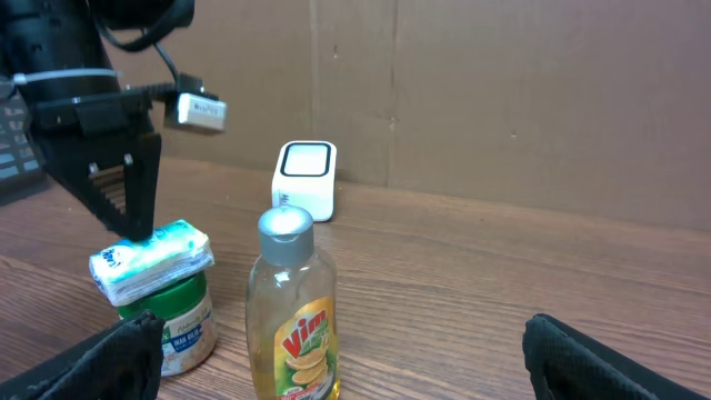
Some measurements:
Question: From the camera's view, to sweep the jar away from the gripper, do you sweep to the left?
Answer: Yes

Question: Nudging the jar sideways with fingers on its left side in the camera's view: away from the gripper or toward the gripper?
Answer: Toward the gripper

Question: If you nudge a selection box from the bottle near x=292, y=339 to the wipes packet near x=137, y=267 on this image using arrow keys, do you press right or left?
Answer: Left

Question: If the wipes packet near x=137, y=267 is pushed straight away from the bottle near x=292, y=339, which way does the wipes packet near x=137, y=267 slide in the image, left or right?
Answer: Left

